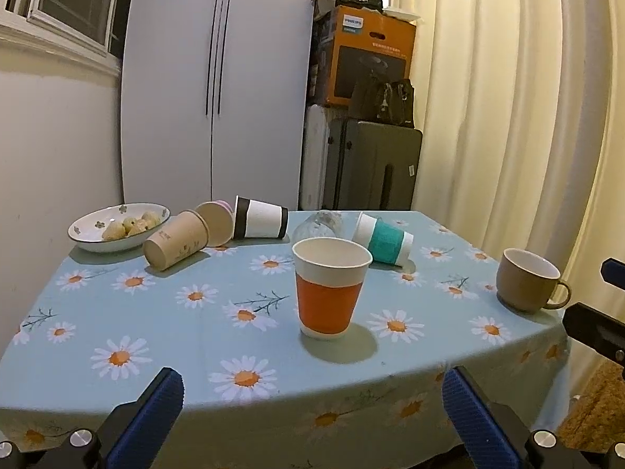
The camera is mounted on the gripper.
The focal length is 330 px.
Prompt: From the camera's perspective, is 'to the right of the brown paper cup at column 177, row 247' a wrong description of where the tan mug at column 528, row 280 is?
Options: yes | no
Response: no

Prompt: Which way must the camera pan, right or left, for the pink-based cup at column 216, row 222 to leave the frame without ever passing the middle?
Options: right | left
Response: right

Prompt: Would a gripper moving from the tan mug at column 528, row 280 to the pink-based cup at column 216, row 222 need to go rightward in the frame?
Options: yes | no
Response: no

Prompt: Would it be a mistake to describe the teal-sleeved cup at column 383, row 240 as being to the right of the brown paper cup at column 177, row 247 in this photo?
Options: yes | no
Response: no

